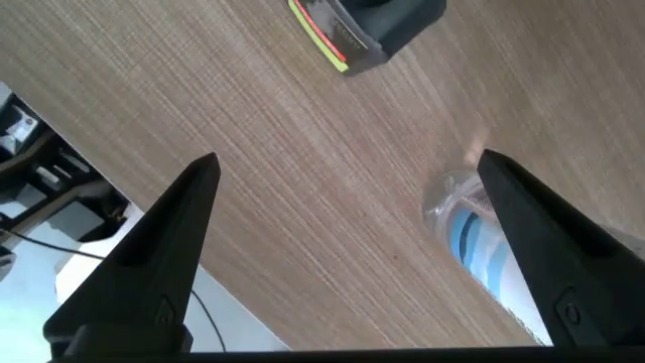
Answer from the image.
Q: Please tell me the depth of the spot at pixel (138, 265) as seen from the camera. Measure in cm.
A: ~7.6 centimetres
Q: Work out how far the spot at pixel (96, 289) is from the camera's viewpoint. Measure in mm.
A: ~70 millimetres
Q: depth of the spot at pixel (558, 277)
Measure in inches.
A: ~3.3 inches
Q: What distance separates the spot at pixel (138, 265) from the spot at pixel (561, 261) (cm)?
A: ~10.3 centimetres
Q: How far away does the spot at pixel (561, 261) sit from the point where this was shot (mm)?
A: ~81 millimetres
